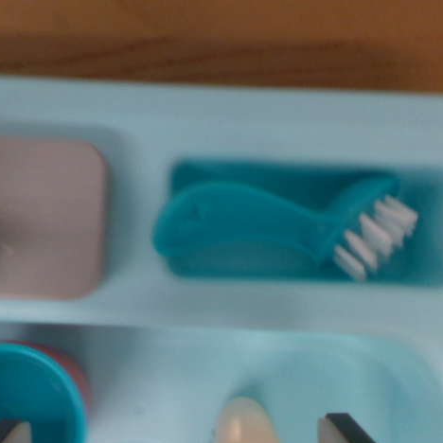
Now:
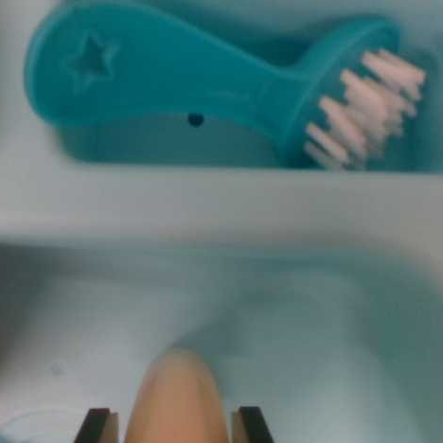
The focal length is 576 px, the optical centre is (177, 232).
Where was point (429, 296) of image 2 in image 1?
[421, 369]
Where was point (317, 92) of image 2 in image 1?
[342, 228]
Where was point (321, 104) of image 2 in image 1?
[345, 235]
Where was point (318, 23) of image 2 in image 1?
[342, 176]
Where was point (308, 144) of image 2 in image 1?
[335, 257]
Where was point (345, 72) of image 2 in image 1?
[362, 215]
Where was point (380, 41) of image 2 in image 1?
[386, 190]
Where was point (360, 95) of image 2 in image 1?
[373, 230]
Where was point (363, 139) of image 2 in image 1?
[375, 257]
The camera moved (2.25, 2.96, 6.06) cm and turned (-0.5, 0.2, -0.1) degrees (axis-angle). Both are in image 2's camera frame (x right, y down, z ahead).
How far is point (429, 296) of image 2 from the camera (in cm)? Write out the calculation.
In image 1: (421, 369)
Lens distortion: small
Without the rotation = (421, 369) rotated by (0.5, -0.2, 0.1) degrees = (418, 364)
Disparity in y = 364 - 296 = 68 px
Pixels from centre = 364 - 232 = 132 px
Depth = (focal length * move down - pixels from centre * move ahead) / disparity = (576 * 2.96 - 132 * 6.06) / 68 = (1704.96 - 799.92) / 68 = 905.04 / 68 = 13.3 cm
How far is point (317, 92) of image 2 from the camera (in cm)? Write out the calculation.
In image 1: (342, 228)
Lens distortion: small
Without the rotation = (342, 228) rotated by (0.5, -0.2, 0.1) degrees = (340, 223)
Disparity in y = 223 - 92 = 131 px
Pixels from centre = 223 - 232 = -9 px
Depth = (focal length * move down - pixels from centre * move ahead) / disparity = (576 * 2.96 - (-9) * 6.06) / 131 = (1704.96 - (-54.54)) / 131 = 1759.5 / 131 = 13.4 cm
